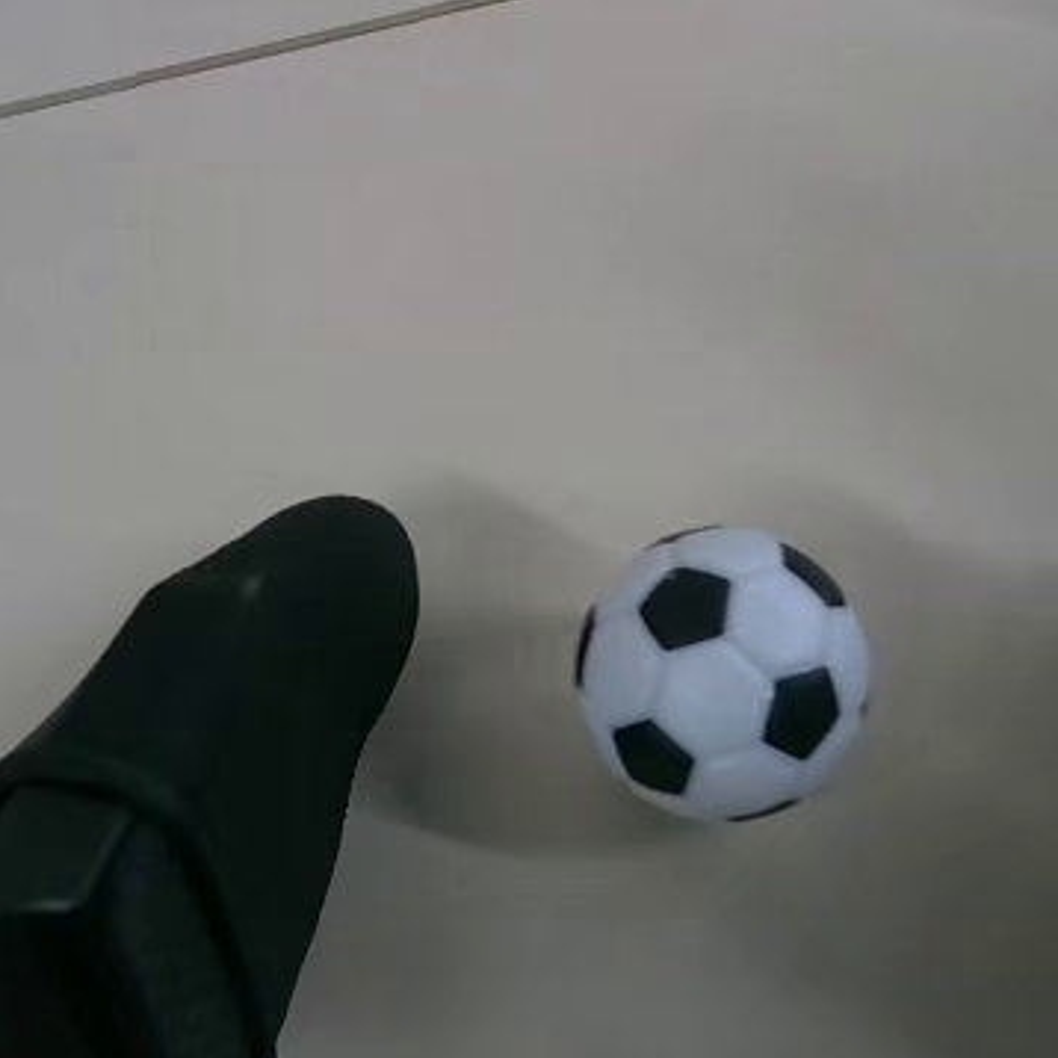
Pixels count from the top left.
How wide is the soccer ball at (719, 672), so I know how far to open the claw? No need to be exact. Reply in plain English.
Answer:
The soccer ball at (719, 672): about 22 millimeters.
